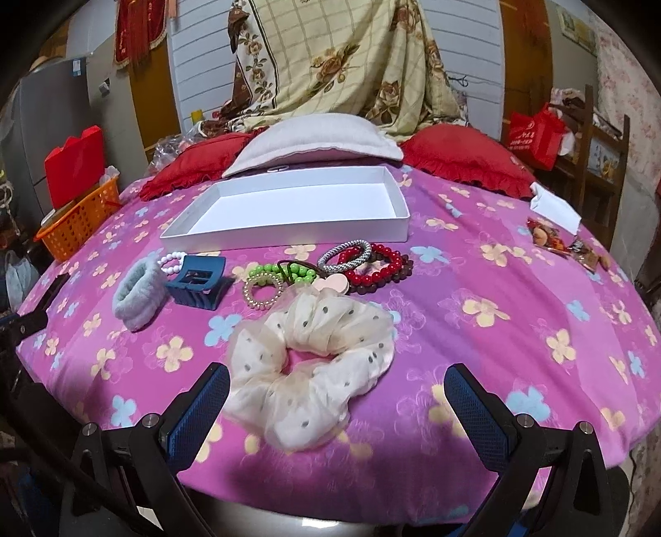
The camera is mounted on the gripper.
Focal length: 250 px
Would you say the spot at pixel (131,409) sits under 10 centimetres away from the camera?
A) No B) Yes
A)
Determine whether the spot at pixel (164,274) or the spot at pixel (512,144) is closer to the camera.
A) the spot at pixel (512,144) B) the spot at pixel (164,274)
B)
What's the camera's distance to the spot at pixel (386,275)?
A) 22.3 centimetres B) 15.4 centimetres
A)
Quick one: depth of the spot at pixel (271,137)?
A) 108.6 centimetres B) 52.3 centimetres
B)
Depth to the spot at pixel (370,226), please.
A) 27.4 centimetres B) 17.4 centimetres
A)
